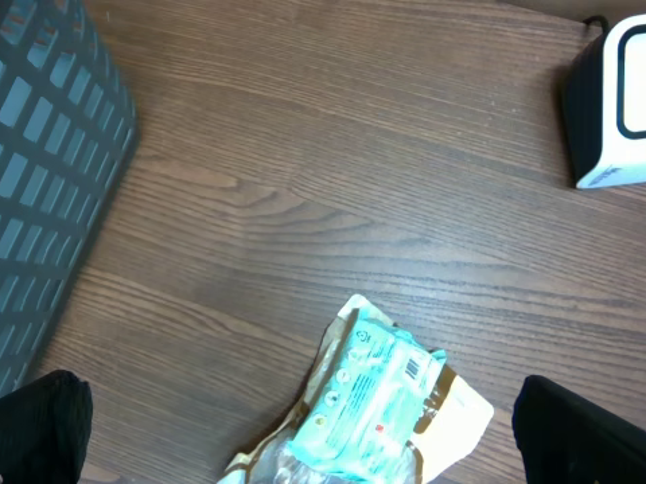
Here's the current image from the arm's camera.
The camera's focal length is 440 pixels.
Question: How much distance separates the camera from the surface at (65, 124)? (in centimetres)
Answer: 27

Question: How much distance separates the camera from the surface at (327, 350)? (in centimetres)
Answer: 38

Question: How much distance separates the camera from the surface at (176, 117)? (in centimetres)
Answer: 42

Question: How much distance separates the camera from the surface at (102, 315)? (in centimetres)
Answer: 39

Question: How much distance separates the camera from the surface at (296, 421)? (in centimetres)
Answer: 35

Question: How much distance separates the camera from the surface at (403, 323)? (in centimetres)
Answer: 40

